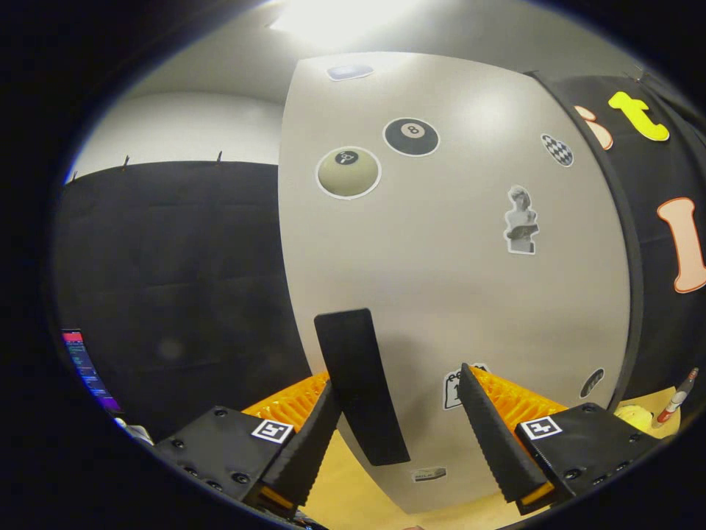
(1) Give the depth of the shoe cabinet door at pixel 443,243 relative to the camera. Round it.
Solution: 6 in
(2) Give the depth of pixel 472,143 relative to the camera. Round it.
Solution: 7 in
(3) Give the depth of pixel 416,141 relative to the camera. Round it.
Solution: 6 in
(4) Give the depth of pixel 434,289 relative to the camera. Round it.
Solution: 6 in
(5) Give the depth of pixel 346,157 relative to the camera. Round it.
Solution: 6 in
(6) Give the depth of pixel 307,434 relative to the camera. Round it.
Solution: 3 in
